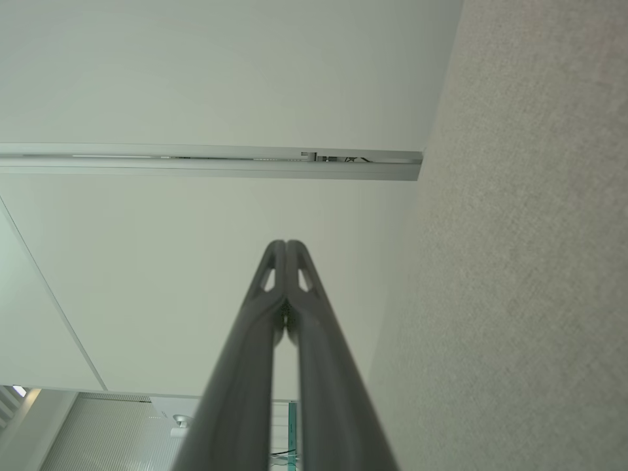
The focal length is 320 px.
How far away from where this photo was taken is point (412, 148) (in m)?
0.701

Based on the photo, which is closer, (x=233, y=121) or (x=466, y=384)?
(x=466, y=384)

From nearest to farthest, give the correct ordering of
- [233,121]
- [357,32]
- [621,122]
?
1. [621,122]
2. [357,32]
3. [233,121]

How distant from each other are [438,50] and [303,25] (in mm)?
247

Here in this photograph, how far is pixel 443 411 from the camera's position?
30.6 centimetres

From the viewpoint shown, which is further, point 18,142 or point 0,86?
point 18,142

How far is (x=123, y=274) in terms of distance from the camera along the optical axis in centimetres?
87.2

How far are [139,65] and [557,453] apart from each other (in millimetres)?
765

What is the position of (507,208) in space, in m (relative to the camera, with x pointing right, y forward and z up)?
(0.129, 0.221, 0.018)

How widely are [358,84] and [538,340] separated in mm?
551

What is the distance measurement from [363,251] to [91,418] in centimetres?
304.9

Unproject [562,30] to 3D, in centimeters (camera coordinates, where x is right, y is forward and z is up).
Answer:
(13.6, 17.6, 11.2)

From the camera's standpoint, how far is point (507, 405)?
21.8 centimetres

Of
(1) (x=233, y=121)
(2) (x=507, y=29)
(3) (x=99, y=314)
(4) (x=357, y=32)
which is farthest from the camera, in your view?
(3) (x=99, y=314)

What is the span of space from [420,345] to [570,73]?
0.290m

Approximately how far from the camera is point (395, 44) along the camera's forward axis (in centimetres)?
57.5

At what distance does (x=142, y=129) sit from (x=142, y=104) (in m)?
0.055

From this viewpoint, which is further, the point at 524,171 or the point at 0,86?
the point at 0,86

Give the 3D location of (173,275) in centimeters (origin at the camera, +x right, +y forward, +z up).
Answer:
(-39.8, 87.7, -11.1)

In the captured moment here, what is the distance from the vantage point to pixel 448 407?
29.8 cm

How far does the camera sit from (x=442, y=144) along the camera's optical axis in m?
0.334

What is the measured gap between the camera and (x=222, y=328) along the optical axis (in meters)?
1.017

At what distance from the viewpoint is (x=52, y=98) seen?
2.008 ft
